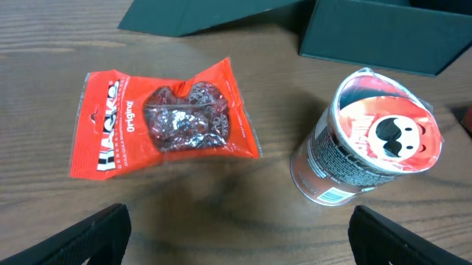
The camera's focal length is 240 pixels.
Q: With col = int(2 * x / width), which index would the red snack bag located at (x=155, y=121) get, column 0 or column 1?
A: column 0
Q: If this photo were printed on thin paper, held up to a light and viewed from the back, on which side would the red snack bag located at (x=155, y=121) be: right or left?
A: right
